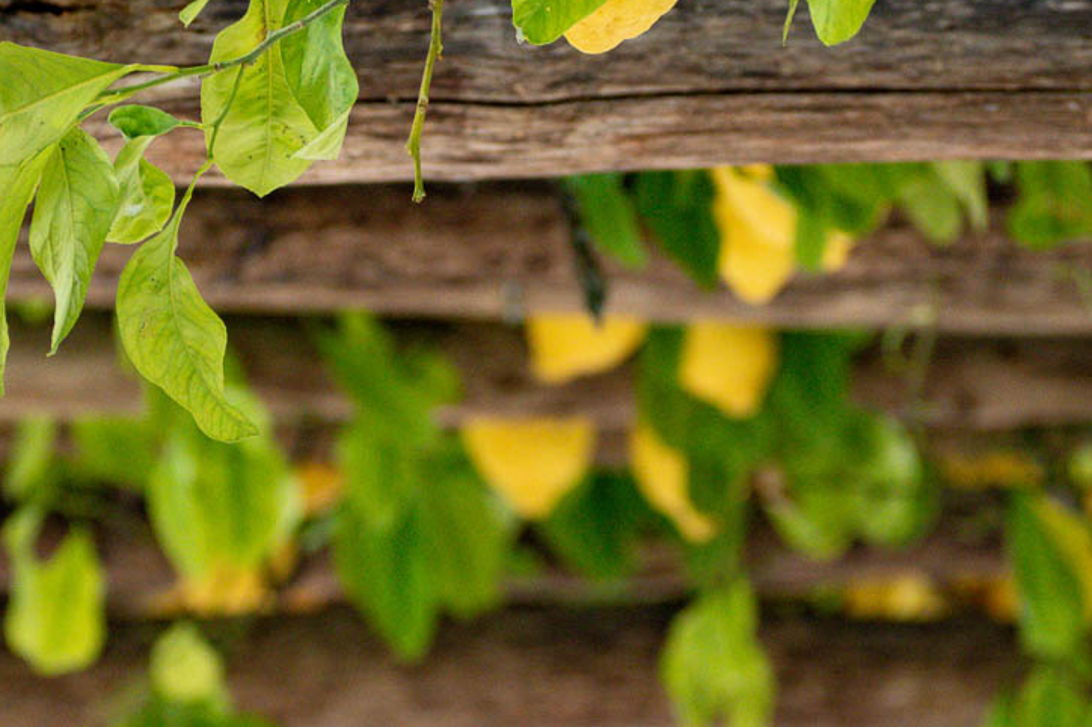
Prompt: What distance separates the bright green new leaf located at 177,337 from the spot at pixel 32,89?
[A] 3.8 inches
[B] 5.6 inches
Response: [A]

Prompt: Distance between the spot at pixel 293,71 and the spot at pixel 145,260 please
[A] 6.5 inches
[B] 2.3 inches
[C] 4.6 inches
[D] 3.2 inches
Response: [D]

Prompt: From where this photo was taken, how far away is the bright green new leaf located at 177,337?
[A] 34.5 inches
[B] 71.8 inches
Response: [A]

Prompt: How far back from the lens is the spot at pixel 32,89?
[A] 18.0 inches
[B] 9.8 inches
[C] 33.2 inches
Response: [C]

